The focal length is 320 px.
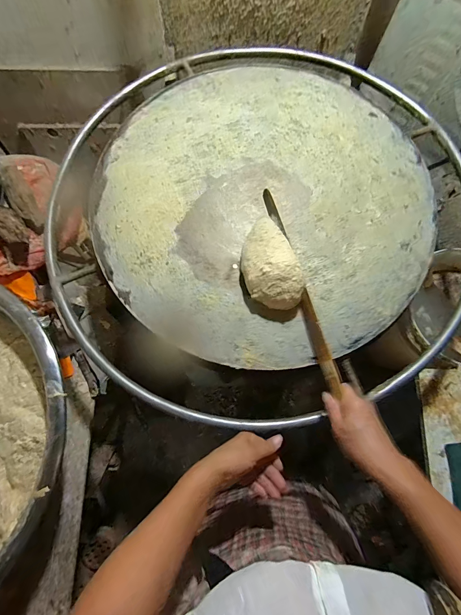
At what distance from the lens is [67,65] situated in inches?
34.21

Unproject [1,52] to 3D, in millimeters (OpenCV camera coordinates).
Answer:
(-606, -675, 843)

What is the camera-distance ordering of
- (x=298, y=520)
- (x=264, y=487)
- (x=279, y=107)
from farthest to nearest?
1. (x=279, y=107)
2. (x=298, y=520)
3. (x=264, y=487)

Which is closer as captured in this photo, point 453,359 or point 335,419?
point 335,419

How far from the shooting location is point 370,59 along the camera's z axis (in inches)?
31.97

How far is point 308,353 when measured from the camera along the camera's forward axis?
519 millimetres

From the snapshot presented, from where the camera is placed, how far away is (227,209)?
58.8cm

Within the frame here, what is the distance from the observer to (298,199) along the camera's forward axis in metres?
0.596

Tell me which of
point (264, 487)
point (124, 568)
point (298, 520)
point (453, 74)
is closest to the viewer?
point (124, 568)

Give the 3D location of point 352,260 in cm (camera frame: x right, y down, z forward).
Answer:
(21.7, -8.4, 56.4)

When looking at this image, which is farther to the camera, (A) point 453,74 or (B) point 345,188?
(A) point 453,74

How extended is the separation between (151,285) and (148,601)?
16.20 inches

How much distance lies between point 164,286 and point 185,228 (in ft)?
0.375

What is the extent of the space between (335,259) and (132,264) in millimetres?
359

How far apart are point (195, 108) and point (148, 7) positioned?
34.8 cm

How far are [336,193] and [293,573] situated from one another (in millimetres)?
571

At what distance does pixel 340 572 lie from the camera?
0.287 metres

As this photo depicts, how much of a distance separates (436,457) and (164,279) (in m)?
0.639

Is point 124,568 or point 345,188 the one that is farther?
point 345,188

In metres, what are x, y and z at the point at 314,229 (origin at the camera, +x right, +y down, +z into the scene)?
(0.152, -0.140, 0.573)

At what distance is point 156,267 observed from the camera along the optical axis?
1.839 feet

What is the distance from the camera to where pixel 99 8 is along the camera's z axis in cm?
75.1

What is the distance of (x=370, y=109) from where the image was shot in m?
0.657
